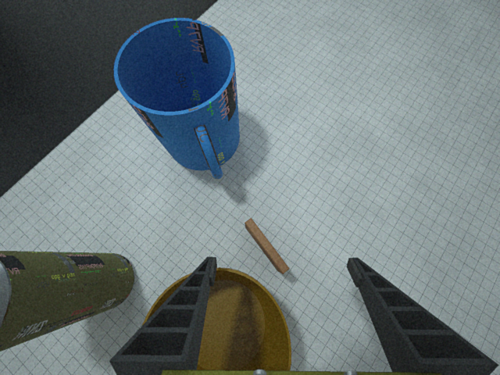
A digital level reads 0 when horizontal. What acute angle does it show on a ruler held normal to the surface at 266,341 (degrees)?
roughly 24 deg

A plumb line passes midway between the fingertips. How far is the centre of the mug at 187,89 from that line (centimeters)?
roughly 16.3 cm

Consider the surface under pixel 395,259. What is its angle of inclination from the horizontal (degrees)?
roughly 0 deg

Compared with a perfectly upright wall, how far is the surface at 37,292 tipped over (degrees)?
roughly 0 deg

